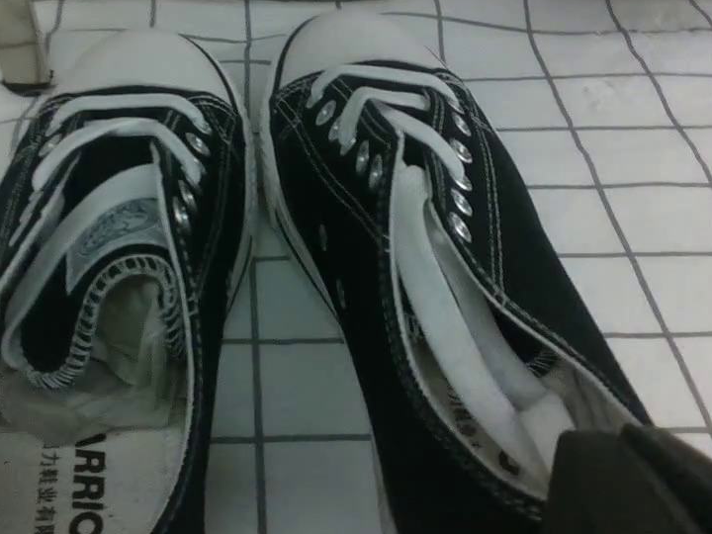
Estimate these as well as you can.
how far away is the surface at (651, 81) from the surface at (30, 524)
Tell me briefly. About 349mm.
Would you say the surface at (64, 526) lies more than 130mm from where the camera is? yes
Where along the depth axis is the surface at (30, 524), counting from the camera? Answer in a sentence. The surface at (30, 524) sits about 227mm away.
Compare the depth of the surface at (651, 81) and the surface at (92, 285); which is closer to the camera? Answer in a sentence. The surface at (92, 285) is the nearer one.
Looking at this photo, would you say the surface at (676, 7) is nearer to the camera than the surface at (175, 109)? no
Find the depth of the surface at (44, 452). Tell me briefly. About 240mm.
